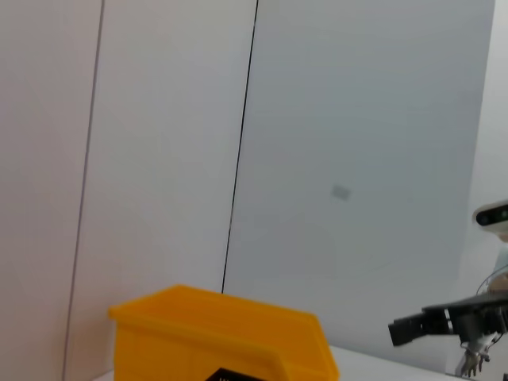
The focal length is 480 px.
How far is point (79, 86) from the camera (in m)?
0.517
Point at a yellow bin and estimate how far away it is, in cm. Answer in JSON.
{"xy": [182, 333], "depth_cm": 45.8}
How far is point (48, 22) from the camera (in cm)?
47.0
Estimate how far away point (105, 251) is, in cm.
58.7
